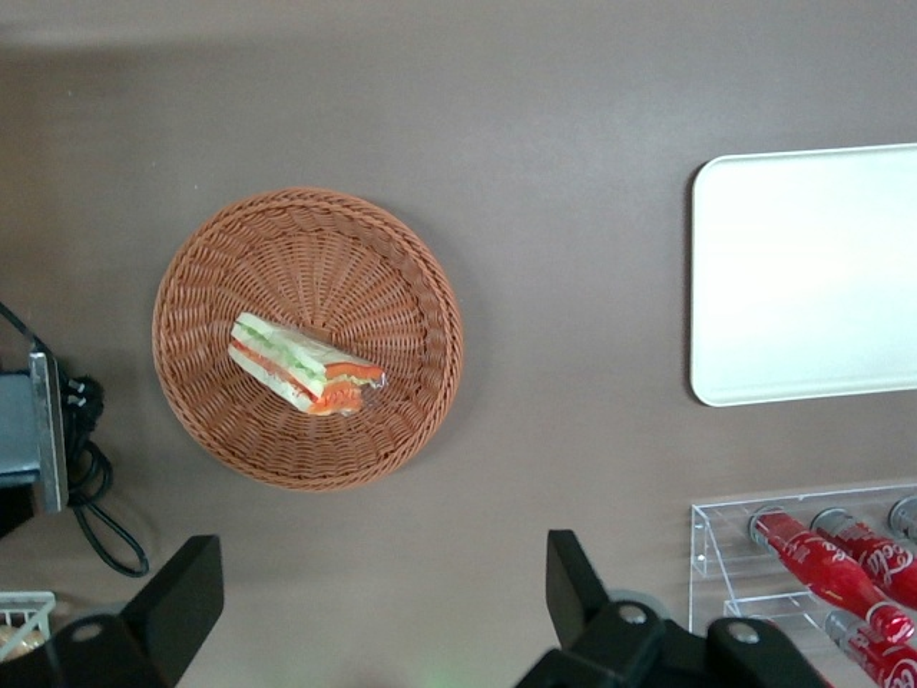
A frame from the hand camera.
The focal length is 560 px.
[request] How wide is the sandwich @ <305, 364> from the gripper's point of view?
[reply] 65 mm
[request] Grasp planning: width of the round reddish-brown wicker basket @ <308, 231>?
[reply] 297 mm
[request] Q: distance between the cream tray @ <810, 273> and the sandwich @ <305, 364>?
[reply] 538 mm
[request] the sandwich @ <305, 364> or the cream tray @ <810, 273> nearer to camera
[reply] the sandwich
